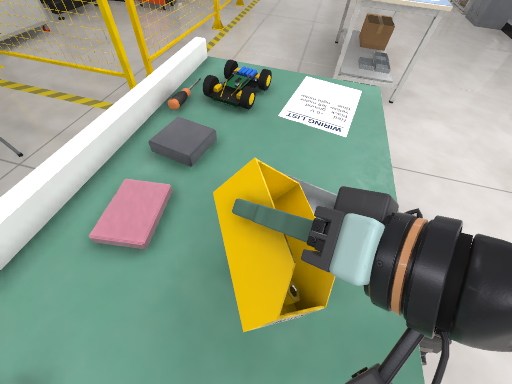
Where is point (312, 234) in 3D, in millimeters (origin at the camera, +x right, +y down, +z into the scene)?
(37, 28, 153)

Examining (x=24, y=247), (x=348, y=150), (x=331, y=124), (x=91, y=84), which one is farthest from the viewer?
(x=91, y=84)

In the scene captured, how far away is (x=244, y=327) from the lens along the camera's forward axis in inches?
8.46

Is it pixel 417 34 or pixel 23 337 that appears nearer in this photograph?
pixel 23 337

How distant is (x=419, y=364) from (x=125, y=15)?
481.6 cm

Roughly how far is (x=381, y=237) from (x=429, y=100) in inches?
120.08

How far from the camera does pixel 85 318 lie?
1.145 feet

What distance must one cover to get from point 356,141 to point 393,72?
287.2 centimetres

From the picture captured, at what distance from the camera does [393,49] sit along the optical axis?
3276 millimetres

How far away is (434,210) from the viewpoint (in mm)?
1532

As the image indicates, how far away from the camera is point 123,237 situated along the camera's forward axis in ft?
1.332

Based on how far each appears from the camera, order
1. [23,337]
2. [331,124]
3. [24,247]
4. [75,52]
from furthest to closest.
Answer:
[75,52] → [331,124] → [24,247] → [23,337]

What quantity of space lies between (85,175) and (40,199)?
3.81 inches

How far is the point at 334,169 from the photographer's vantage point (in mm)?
577

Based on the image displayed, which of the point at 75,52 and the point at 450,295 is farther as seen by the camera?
the point at 75,52

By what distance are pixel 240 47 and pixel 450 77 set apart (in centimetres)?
260.8

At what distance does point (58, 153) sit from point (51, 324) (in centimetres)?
30.9

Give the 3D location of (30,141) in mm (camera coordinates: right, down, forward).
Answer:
(-1659, -371, 1710)

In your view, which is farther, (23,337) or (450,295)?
(23,337)

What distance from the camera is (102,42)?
2.849 metres

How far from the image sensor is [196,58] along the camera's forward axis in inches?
33.06

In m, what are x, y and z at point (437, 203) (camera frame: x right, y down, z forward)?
(1.227, 0.078, 1.571)

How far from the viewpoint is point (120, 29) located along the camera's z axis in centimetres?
314.0
